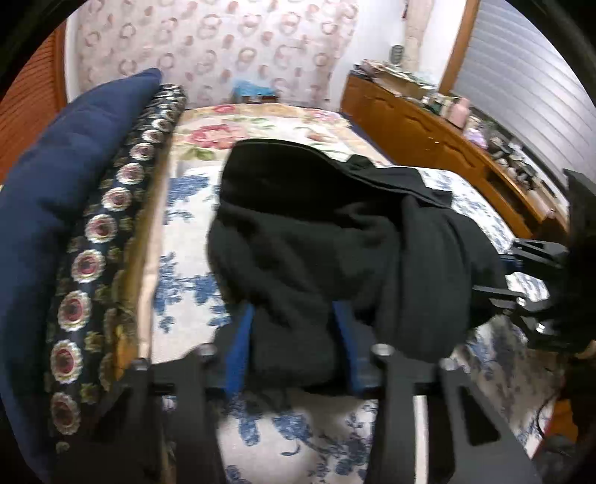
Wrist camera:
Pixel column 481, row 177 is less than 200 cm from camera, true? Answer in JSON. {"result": true}
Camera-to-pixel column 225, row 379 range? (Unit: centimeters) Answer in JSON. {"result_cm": 6.4}
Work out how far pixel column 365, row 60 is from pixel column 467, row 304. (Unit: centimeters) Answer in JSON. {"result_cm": 216.9}
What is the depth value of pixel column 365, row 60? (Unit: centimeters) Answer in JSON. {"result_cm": 141.6}
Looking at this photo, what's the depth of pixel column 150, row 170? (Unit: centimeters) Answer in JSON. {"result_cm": 11.9}
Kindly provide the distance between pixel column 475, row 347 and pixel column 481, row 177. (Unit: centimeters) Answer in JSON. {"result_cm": 124.6}
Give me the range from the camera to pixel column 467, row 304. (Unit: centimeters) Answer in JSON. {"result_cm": 10.7}
